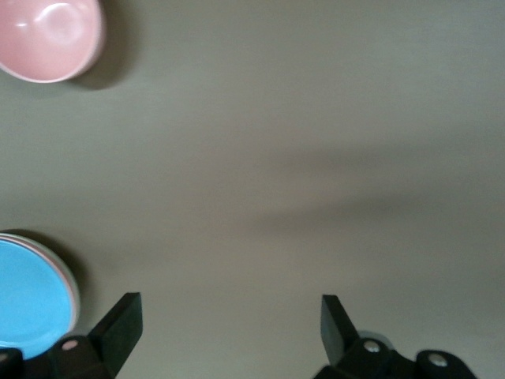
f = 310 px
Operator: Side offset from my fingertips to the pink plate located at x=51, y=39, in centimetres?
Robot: It's 22.9 centimetres left.
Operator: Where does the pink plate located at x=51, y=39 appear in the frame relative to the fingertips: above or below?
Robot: The pink plate located at x=51, y=39 appears above the fingertips in the frame.
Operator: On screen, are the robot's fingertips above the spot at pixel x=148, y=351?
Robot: Yes.
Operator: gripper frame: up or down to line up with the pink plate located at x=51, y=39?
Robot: It's up.
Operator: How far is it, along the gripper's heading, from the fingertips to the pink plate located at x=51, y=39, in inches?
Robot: The pink plate located at x=51, y=39 is 8.9 inches ahead.
